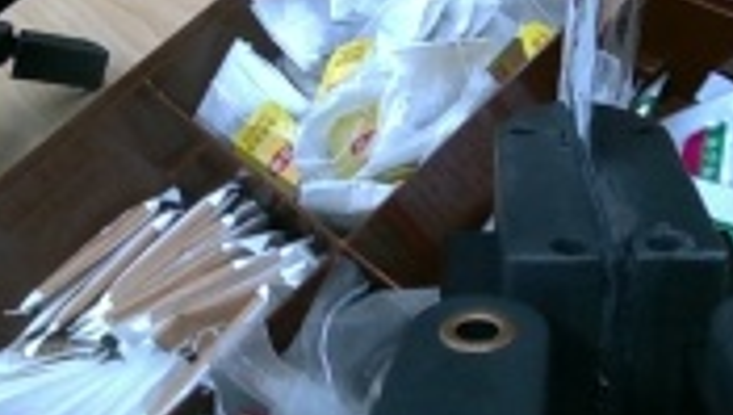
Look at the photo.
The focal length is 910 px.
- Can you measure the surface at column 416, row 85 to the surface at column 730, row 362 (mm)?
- 243 mm.
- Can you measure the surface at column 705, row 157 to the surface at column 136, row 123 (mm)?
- 212 mm.
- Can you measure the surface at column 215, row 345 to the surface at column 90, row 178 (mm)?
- 118 mm.
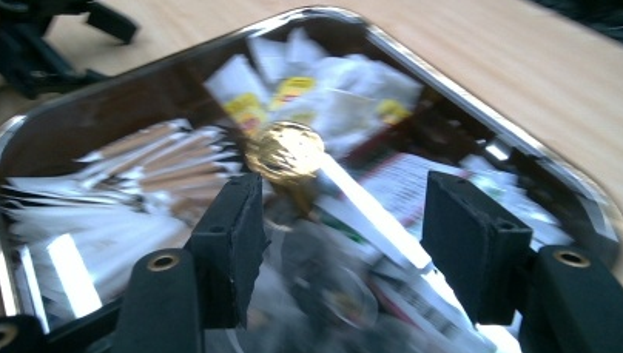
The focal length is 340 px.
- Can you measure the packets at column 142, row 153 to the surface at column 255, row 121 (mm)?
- 72 mm.
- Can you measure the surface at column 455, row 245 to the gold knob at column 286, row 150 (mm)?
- 92 mm.
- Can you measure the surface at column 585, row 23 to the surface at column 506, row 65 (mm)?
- 1671 mm.
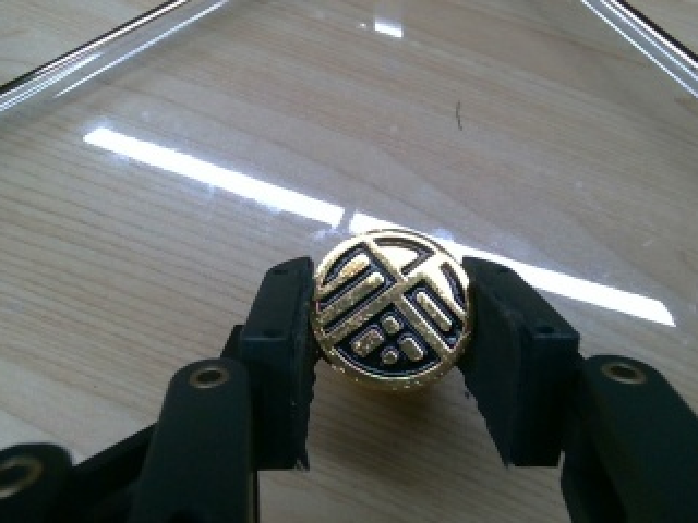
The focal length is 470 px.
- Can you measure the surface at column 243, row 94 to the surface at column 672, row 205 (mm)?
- 139 mm.
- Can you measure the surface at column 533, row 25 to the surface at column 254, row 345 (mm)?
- 158 mm.
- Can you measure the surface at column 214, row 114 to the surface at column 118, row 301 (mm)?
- 65 mm.
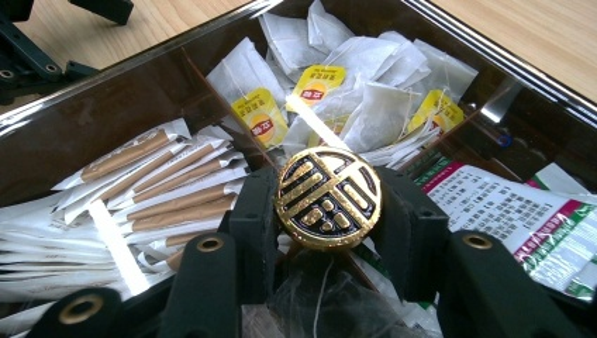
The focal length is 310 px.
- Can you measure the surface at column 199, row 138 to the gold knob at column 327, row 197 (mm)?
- 110 mm.
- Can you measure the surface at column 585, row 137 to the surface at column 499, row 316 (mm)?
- 141 mm.
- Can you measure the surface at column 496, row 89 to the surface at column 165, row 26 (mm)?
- 251 mm.
